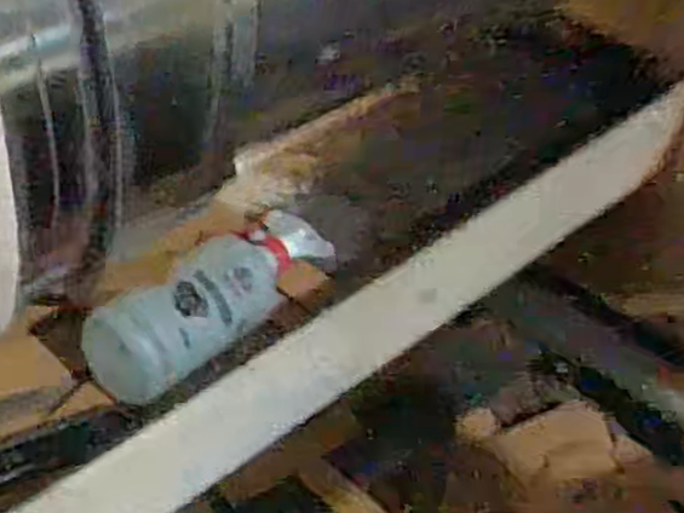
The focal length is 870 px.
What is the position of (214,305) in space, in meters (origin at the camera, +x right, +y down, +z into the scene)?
(-0.082, 0.032, 0.558)

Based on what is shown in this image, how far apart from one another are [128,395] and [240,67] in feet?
0.86

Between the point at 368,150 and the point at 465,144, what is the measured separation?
84mm

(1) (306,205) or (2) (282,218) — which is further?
(1) (306,205)

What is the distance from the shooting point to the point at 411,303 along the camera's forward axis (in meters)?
0.72

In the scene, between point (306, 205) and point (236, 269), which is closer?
point (236, 269)

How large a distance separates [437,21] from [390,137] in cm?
9.6

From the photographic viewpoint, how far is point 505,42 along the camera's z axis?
0.67m

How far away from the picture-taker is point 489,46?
678mm

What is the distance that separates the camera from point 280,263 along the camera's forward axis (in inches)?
25.16

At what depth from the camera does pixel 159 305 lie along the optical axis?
1.749ft

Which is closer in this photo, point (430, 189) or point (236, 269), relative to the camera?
point (236, 269)

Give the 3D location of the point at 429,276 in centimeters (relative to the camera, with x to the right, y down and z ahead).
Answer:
(6.8, 1.7, 71.7)

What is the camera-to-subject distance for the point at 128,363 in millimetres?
525

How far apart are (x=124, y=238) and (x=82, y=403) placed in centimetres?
11.2

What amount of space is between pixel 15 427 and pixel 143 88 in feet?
0.95

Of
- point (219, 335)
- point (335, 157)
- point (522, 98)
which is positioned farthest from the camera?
point (335, 157)

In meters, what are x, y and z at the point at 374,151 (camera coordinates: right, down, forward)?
(0.026, -0.086, 0.736)

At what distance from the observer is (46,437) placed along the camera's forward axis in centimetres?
52.3

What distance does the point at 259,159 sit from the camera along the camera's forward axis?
77.5 centimetres

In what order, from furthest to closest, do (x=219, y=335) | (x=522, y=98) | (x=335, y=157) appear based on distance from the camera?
(x=335, y=157)
(x=522, y=98)
(x=219, y=335)

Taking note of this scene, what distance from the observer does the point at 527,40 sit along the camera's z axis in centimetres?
66.0
